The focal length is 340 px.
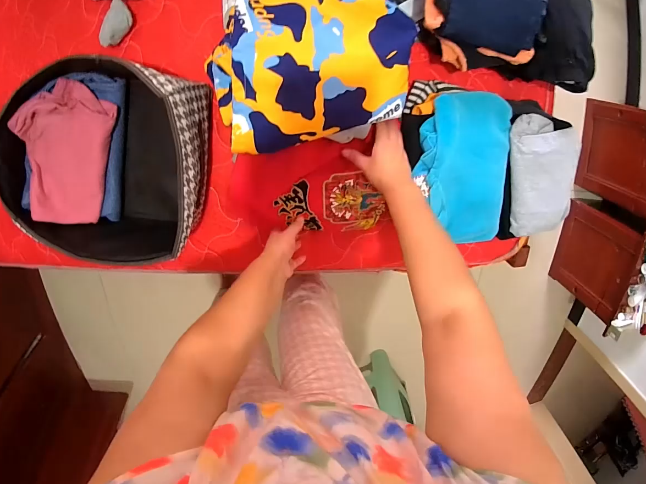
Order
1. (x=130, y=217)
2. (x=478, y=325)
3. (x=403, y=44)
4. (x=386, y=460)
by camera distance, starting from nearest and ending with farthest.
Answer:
(x=386, y=460)
(x=478, y=325)
(x=403, y=44)
(x=130, y=217)

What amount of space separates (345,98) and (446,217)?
0.923 ft

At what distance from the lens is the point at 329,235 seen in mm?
727

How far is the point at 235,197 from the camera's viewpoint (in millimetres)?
616

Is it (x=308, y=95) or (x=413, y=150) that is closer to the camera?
(x=308, y=95)

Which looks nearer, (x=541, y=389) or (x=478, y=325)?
(x=478, y=325)

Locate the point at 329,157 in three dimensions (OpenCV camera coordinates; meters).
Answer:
(0.010, -0.150, 0.583)

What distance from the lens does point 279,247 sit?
1.813 ft

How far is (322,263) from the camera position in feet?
2.441

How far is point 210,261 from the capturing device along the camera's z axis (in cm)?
73.9

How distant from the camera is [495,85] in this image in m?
0.612

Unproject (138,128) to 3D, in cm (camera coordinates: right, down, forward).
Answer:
(-38.7, -23.1, 59.8)

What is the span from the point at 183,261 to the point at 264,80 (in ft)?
1.567

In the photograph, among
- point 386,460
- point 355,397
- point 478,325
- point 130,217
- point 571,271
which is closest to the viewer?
point 386,460

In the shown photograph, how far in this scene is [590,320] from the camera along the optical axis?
1348 mm

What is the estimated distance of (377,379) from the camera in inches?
52.18

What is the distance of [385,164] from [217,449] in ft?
1.487

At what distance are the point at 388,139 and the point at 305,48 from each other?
0.683 feet

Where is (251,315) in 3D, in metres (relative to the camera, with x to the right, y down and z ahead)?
(-0.098, 0.101, 0.449)

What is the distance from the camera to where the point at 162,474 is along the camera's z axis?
0.195 metres

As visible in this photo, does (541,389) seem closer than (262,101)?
No

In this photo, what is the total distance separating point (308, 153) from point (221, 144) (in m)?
0.182

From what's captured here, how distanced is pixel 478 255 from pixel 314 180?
465 millimetres
